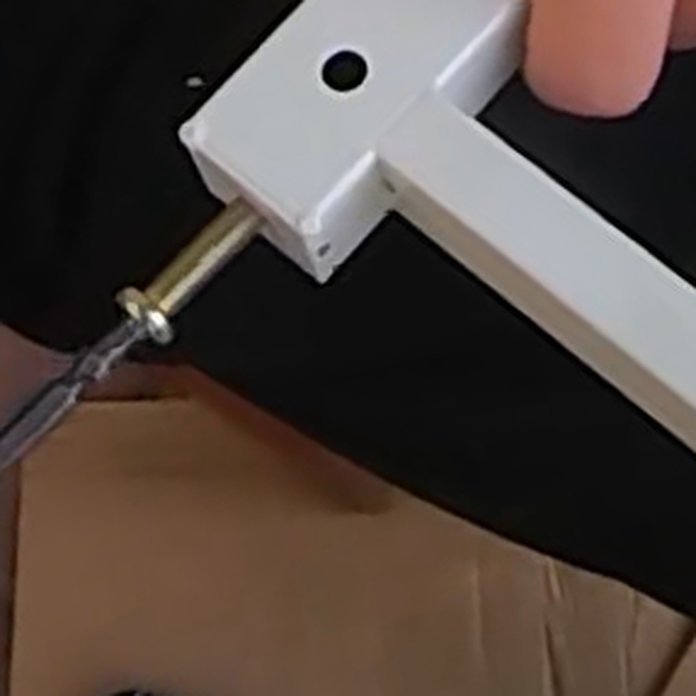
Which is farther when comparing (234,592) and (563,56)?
(234,592)

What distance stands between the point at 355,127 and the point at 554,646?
21.44 inches

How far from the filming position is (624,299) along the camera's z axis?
22.9 cm

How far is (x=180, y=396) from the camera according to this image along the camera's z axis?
77.7 cm

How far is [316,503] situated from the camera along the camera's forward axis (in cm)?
75.2

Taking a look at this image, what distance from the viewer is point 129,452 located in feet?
2.502

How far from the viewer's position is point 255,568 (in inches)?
29.19

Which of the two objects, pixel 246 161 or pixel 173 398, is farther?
pixel 173 398

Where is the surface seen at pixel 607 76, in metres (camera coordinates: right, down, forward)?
(0.044, -0.046, 0.243)

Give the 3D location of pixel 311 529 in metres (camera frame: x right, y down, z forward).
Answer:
(-0.019, 0.092, 0.748)

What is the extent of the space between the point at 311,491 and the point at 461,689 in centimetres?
12.3

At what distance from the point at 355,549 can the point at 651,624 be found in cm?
15.4

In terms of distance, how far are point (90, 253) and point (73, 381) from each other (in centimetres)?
8.3

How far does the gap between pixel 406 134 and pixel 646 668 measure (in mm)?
555

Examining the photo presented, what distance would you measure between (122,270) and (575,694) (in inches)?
19.05

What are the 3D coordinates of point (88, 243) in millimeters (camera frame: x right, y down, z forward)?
(-59, -24, 327)

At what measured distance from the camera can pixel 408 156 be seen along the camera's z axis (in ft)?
0.788

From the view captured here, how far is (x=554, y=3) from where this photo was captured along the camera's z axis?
24.0 cm

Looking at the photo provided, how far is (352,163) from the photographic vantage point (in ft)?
0.792

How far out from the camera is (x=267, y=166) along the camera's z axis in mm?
243
